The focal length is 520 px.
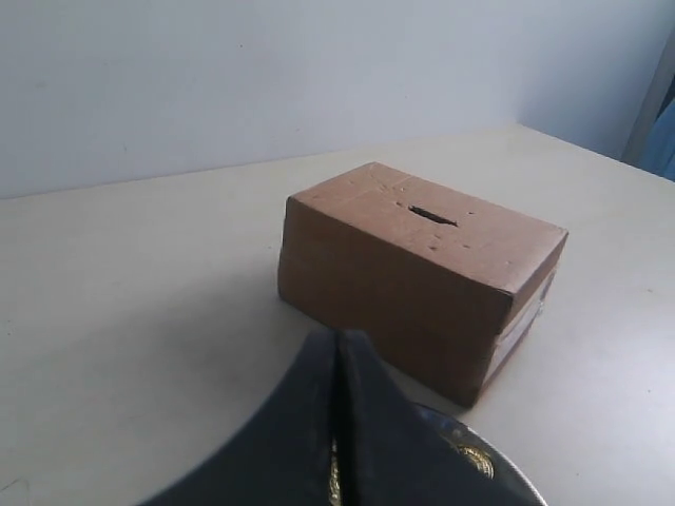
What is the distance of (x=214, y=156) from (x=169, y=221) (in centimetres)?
16.6

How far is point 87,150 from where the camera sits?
0.61 meters

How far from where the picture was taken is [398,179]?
1.586ft

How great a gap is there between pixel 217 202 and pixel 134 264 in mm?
158

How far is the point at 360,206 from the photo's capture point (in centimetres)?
42.1

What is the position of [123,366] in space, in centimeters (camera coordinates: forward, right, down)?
(38.2, -15.5, 10.0)

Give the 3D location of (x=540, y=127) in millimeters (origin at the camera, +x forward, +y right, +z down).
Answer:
(1170, 458, -230)

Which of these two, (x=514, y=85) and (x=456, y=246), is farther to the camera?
(x=514, y=85)

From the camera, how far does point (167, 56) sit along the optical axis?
0.61 metres

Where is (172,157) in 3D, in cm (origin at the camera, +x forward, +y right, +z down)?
(68.0, -21.3, -9.4)

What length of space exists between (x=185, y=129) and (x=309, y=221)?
0.33 meters

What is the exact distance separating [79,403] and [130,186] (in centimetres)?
35.5

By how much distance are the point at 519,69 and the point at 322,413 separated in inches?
41.80

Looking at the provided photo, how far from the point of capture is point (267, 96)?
2.358ft

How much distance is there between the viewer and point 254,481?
6.2cm

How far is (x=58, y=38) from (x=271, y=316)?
364 millimetres

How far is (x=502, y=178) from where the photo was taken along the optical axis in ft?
2.67

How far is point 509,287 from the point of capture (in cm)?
33.6

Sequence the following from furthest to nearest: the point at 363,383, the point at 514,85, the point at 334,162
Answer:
1. the point at 514,85
2. the point at 334,162
3. the point at 363,383

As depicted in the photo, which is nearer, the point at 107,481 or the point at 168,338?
the point at 107,481

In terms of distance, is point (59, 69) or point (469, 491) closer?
point (469, 491)

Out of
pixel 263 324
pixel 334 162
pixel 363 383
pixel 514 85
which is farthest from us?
pixel 514 85

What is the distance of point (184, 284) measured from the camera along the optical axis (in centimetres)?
47.9
